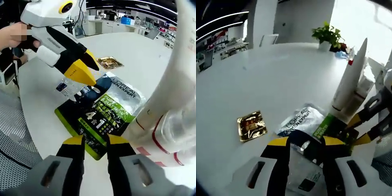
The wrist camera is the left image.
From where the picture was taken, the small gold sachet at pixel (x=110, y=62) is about 24.6 centimetres away.
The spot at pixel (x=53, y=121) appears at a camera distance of 13.3 centimetres.
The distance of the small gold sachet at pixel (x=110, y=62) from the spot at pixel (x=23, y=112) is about 27.2 centimetres.
